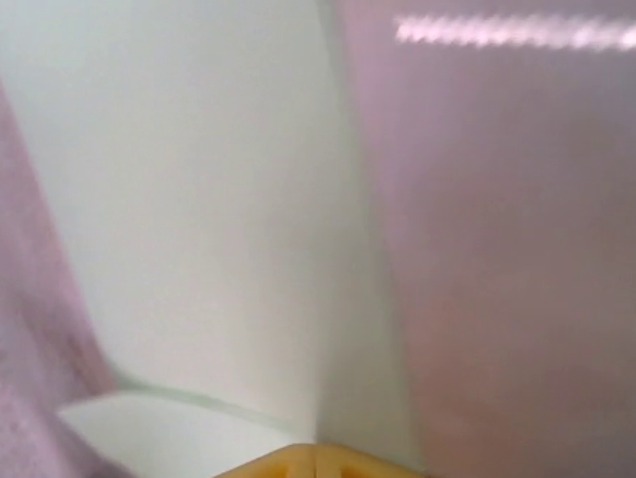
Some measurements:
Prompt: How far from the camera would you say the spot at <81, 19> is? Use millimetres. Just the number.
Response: 98

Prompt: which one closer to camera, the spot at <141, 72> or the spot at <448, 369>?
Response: spot at <448, 369>

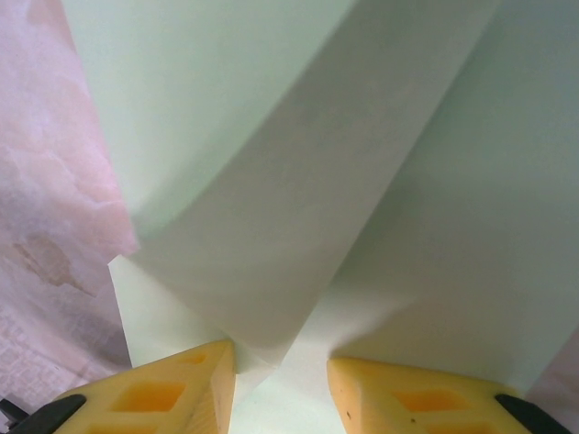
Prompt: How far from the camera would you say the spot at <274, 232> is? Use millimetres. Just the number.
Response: 68

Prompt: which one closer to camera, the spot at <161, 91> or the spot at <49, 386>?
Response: spot at <161, 91>

